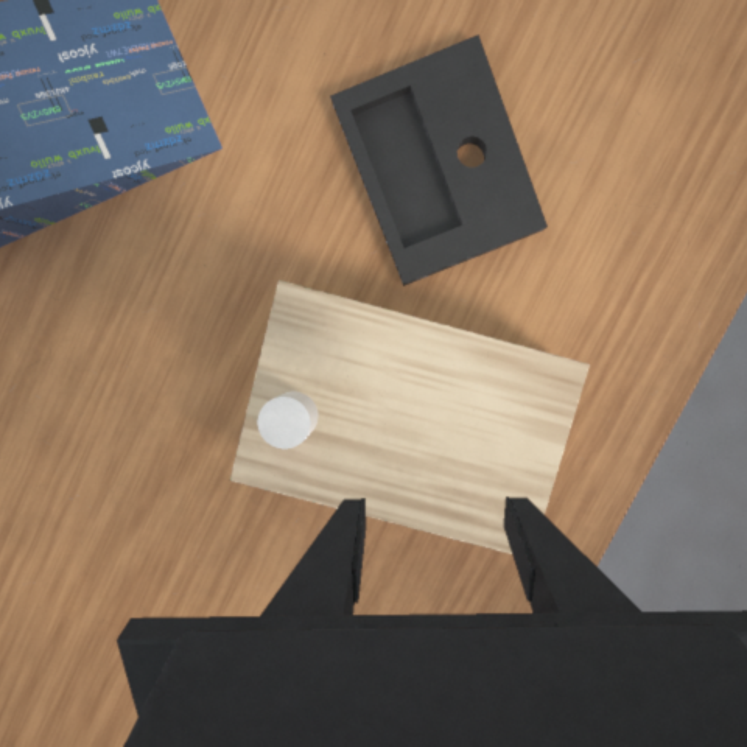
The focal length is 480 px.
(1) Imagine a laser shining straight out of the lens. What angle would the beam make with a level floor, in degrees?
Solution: 84 deg
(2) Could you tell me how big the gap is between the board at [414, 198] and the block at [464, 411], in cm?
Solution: 1.6 centimetres
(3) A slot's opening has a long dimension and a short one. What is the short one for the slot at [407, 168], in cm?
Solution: 3.2 centimetres
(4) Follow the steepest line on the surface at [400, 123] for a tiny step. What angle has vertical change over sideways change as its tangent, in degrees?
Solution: 0 deg
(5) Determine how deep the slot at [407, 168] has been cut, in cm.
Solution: 0.7 centimetres
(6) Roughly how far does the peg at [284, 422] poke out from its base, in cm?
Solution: 1.7 centimetres
